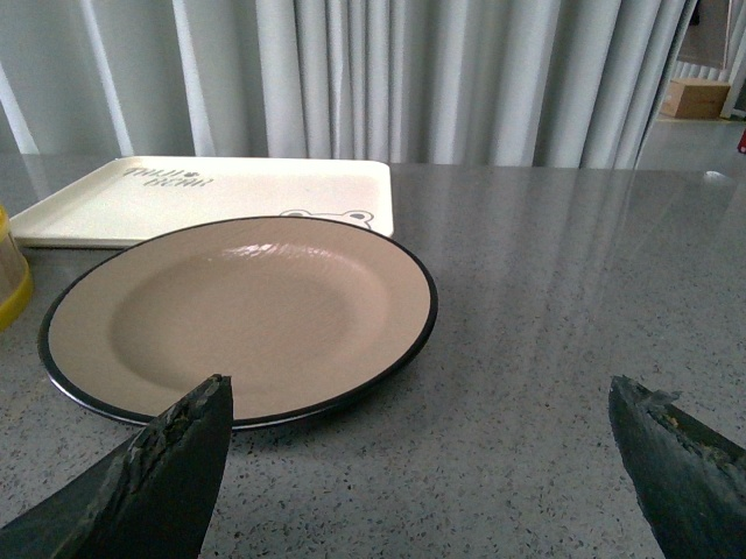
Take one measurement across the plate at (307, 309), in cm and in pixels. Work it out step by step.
Actual span ≈ 21.2 cm
Edges: (40, 337), (436, 310)
Apparent span = √((436 - 40)² + (337 - 310)²) = 397 px
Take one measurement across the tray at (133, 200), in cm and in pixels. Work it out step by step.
Actual span ≈ 39.8 cm
Edges: (32, 206), (390, 190)
Apparent span = √((390 - 32)² + (206 - 190)²) = 358 px
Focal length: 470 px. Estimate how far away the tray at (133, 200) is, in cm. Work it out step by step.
Distance = focal length · actual span / apparent span = 470 · 39.8 / 358 = 52.3 cm
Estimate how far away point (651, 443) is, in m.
0.085
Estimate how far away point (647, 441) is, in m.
0.086
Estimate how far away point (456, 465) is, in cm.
23.4
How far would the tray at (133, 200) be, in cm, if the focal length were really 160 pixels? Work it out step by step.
Distance = focal length · actual span / apparent span = 160 · 39.8 / 358 = 17.8 cm
